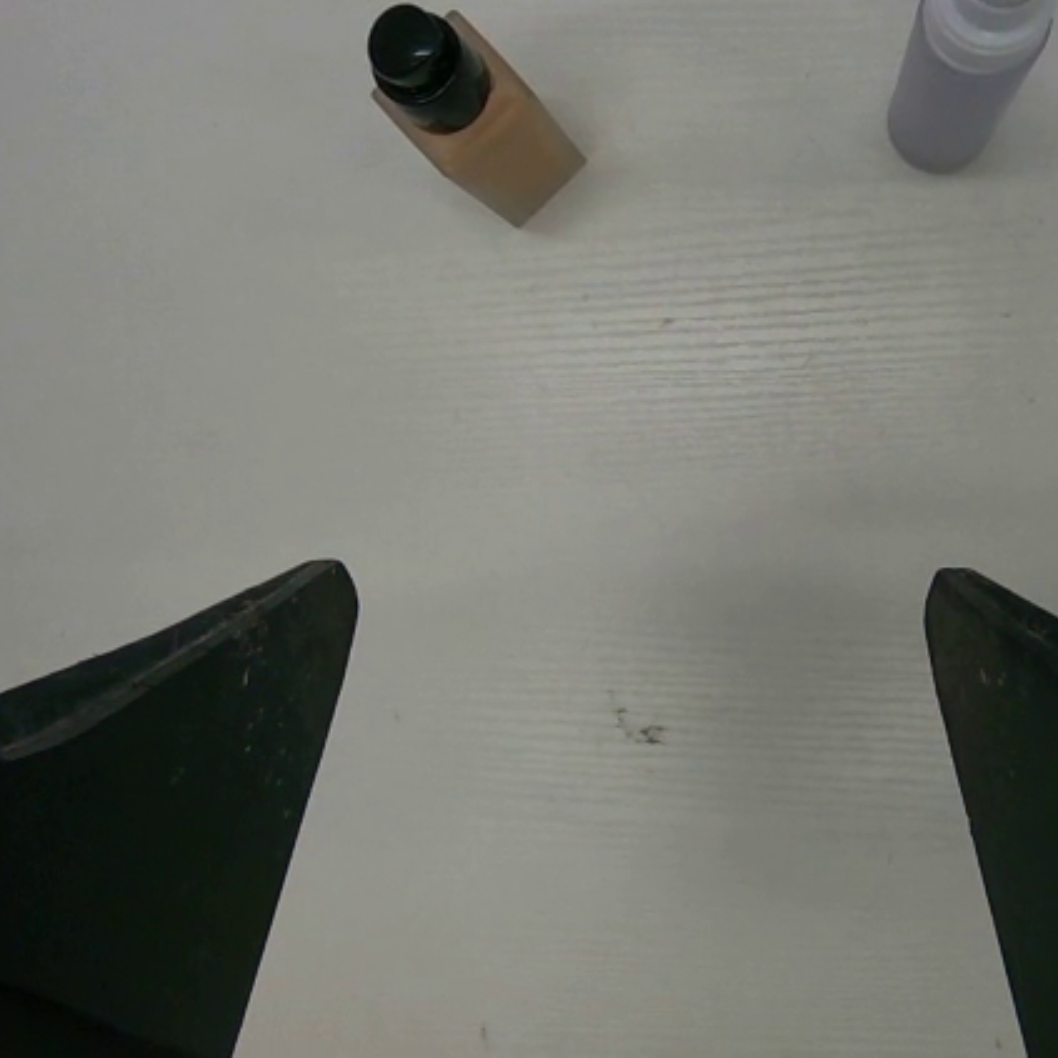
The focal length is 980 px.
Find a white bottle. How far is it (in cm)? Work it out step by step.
Pixel: (979, 38)
Edges: (917, 14), (1038, 54)
Size in pixels = sqrt((1038 - 917)**2 + (54 - 14)**2) = 127 px
Physical size ~ 2.8 cm
Distance from the camera = focal length * physical size / size in pixels = 980 * 2.8 / 127 = 21.6 cm
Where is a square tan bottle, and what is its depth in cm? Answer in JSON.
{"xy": [493, 128], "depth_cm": 24.0}
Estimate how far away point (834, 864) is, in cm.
30.2
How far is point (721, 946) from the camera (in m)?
0.308
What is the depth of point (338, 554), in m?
0.319
